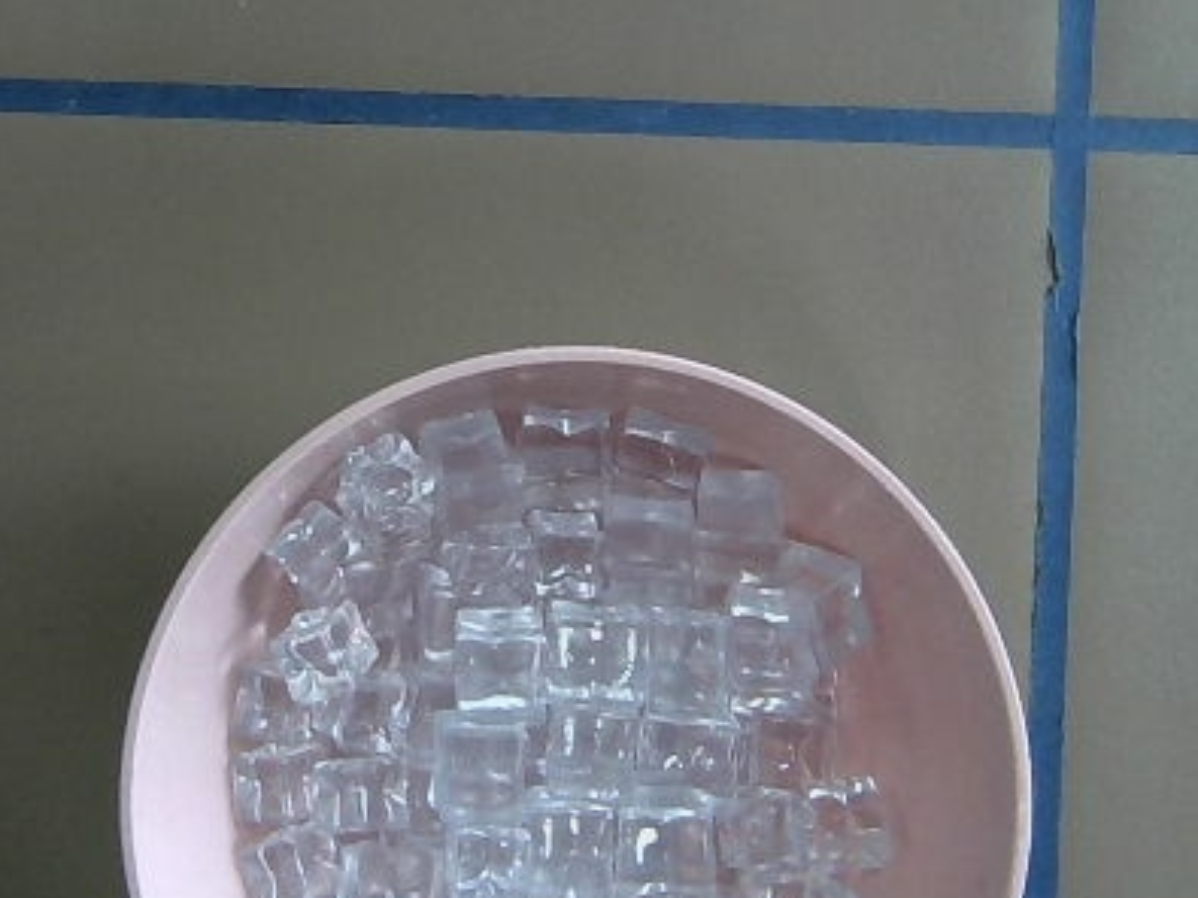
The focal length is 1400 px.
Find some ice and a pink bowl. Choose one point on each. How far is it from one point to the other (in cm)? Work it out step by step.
Ice: at (286, 872), depth ≈ 35.6 cm
Pink bowl: at (935, 723), depth ≈ 33.9 cm
Gap in the image plane ≈ 16.5 cm
Depth gap = 35.6 - 33.9 = 1.7 cm
Straight-line distance = √(gap in the image plane² + depth gap²) = √(16.5² + 1.7²) = 16.6 cm
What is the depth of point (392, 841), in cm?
35.4
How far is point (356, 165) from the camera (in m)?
0.41
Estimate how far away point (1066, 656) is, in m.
0.41
